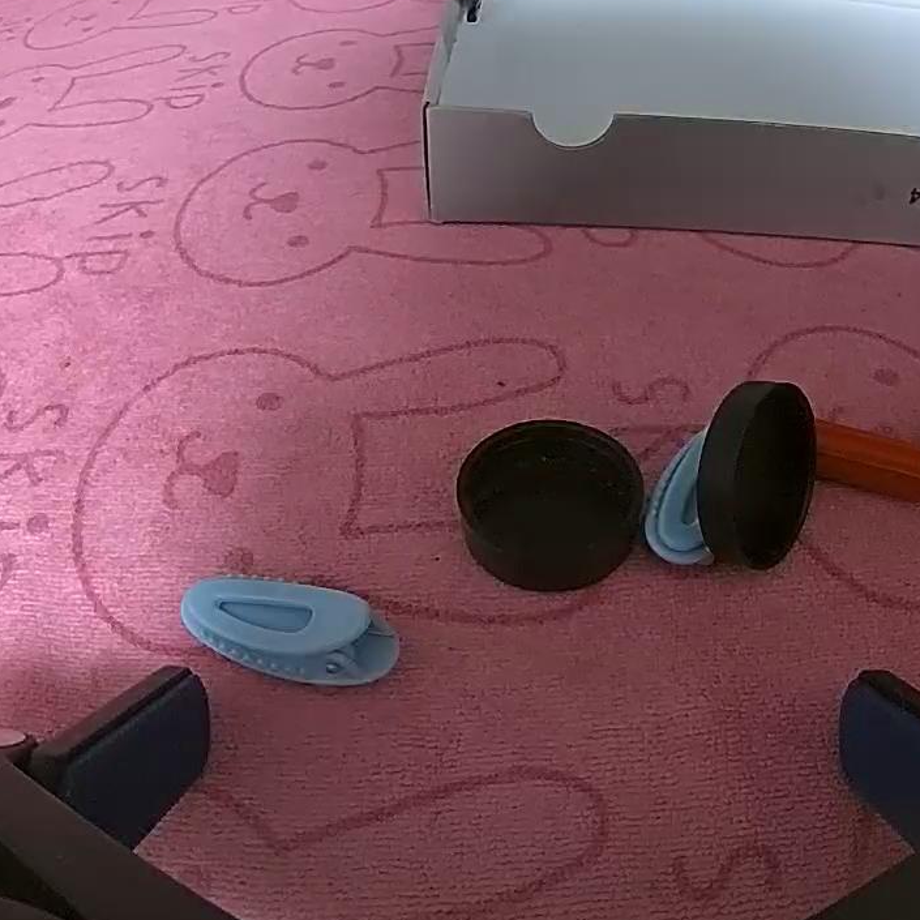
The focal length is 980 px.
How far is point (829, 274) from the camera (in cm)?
25.0
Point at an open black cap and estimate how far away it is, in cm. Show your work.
Pixel: (550, 506)
Opposite edges: (457, 506), (642, 506)
Size in pixels = 642 − 457 = 185 px
Actual size ≈ 3.4 cm
Depth = focal length × actual size ÷ size in pixels = 980 × 3.4 ÷ 185 = 18.0 cm
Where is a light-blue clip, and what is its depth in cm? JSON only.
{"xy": [674, 516], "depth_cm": 17.4}
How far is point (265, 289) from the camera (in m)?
0.243
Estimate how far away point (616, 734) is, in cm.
15.7
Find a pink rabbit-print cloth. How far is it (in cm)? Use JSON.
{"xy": [15, 252], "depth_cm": 26.0}
